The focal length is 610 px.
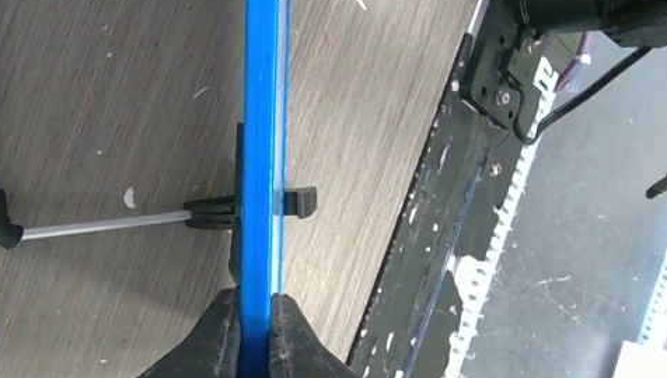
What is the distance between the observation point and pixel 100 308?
28.3cm

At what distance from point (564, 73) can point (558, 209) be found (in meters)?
0.12

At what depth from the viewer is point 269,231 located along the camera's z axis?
11.6 centimetres

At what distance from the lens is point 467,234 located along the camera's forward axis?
0.48m

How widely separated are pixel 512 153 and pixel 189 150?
29.1 cm

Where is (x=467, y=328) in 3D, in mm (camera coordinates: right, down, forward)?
(107, 113, 498)

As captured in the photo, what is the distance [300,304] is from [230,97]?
0.14 meters

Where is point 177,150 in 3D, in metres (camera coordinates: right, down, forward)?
(-0.079, -0.020, 0.302)

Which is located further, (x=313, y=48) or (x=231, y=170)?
(x=313, y=48)

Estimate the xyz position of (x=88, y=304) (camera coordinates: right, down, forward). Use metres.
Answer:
(-0.118, 0.056, 0.279)

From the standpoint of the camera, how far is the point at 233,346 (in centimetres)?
10.3

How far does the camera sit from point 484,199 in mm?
487

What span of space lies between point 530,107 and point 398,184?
14.8 cm

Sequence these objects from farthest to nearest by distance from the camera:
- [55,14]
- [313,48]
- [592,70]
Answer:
[592,70] → [313,48] → [55,14]

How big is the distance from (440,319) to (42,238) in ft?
1.01

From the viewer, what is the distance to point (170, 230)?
12.00 inches

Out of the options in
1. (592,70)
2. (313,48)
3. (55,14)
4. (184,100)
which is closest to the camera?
(55,14)

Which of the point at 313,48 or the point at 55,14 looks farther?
the point at 313,48

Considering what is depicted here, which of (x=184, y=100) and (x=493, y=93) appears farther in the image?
(x=493, y=93)

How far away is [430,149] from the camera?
17.28 inches

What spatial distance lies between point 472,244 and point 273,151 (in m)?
0.39

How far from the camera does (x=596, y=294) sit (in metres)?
0.65

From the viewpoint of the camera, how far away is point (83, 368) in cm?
28.0
